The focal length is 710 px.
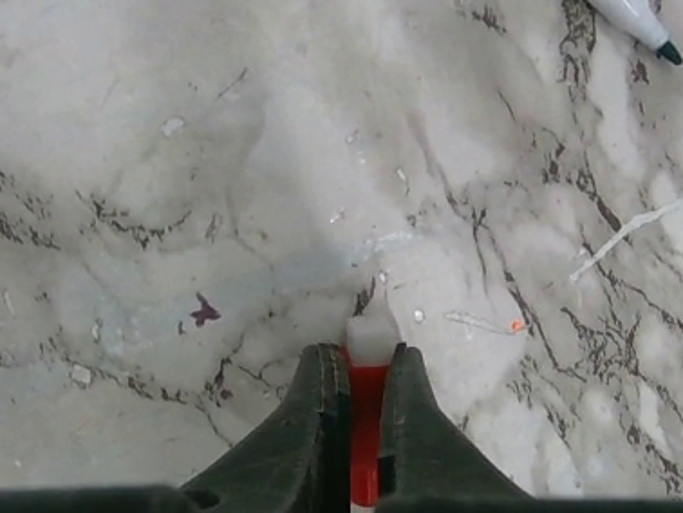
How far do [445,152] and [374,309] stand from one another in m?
0.04

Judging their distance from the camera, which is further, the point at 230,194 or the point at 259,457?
the point at 230,194

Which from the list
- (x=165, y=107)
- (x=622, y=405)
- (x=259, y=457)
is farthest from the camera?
(x=622, y=405)

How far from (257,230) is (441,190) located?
0.04 meters

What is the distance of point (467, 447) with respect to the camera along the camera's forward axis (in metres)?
0.09

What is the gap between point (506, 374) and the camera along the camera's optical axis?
0.526ft

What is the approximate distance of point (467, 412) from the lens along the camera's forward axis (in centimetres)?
16.1

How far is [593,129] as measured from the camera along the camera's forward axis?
0.15 metres

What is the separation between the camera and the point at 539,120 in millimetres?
150

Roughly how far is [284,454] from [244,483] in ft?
0.03

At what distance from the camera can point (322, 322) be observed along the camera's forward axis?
0.503ft

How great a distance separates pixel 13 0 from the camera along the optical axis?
13.5cm

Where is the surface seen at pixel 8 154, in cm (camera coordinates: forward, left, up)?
(14.0, 6.3, 1.9)

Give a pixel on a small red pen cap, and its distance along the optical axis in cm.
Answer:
(367,392), 14.4 cm

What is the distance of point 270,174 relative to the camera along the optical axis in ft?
0.48

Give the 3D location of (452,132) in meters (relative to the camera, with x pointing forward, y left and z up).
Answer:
(0.148, -0.023, 0.026)

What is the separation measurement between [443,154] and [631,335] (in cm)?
6.3
